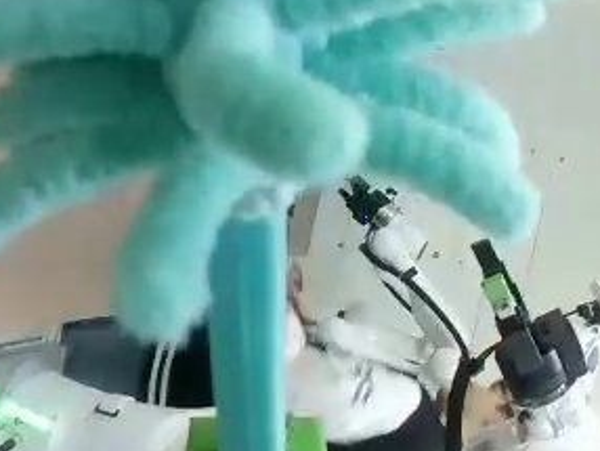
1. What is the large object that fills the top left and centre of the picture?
It is a fluffy duster with thick, soft fingers.
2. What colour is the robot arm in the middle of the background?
White, with black parts
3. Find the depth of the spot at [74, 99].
About 88 millimeters
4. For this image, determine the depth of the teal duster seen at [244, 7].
About 78 millimeters
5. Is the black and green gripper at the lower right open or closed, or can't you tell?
Can't tell for sure
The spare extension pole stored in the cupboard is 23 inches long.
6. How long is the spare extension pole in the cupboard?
The spare extension pole is 23 inches long.
